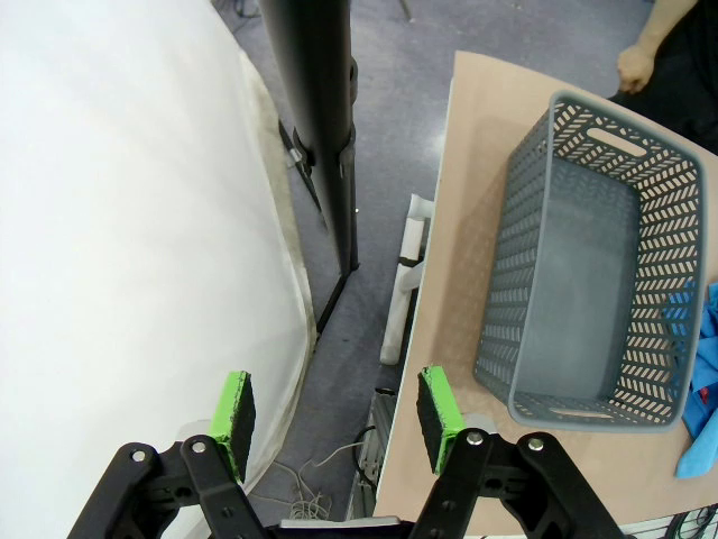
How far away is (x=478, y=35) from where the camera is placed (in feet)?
4.56

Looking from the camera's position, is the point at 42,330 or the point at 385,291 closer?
the point at 42,330

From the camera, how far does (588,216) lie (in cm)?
44.3

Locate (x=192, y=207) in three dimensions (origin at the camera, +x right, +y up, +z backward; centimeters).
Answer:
(-25.4, 9.7, -58.1)

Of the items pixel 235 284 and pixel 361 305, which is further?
pixel 361 305

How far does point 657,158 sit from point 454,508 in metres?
0.47

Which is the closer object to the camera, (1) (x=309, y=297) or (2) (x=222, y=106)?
(2) (x=222, y=106)

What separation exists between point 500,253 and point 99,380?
40.8cm

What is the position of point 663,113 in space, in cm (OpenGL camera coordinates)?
(63.1, 32.6, -63.1)

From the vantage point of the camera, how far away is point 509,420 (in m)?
0.43

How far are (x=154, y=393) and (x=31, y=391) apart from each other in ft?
0.52

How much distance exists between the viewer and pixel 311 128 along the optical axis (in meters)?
0.17

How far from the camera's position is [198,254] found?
1.820ft

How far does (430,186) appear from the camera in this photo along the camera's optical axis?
1.34 metres

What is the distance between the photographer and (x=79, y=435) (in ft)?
0.79

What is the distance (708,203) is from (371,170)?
103.8 centimetres

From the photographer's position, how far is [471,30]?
1.39m

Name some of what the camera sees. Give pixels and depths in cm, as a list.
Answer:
- black pole (315,112): 15.2 cm
